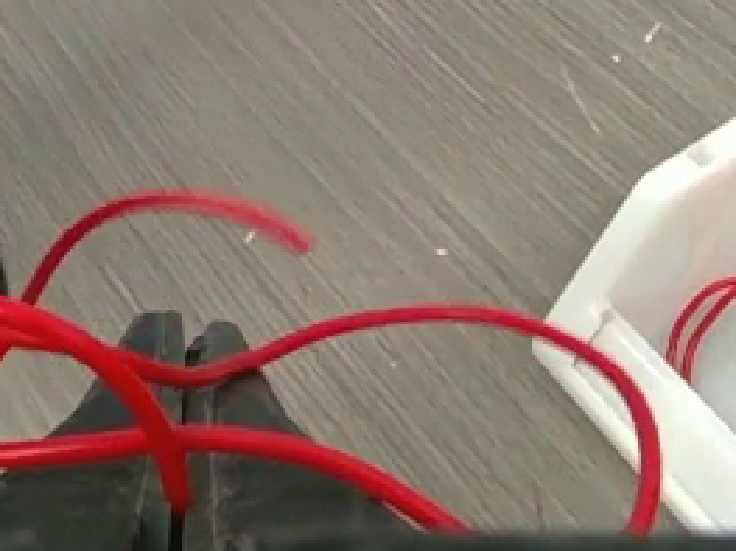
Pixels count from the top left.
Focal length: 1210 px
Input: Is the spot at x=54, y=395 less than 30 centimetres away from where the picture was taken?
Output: Nope.
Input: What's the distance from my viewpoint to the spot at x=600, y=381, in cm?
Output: Approximately 35.5 centimetres.
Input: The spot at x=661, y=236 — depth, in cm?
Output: About 34.4 centimetres from the camera.
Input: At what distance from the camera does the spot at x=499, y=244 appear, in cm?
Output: I'd say 42.4 centimetres.
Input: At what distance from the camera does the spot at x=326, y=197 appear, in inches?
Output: Around 17.5 inches.
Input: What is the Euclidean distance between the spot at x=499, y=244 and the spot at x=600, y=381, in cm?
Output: Best guess: 8.2 centimetres.
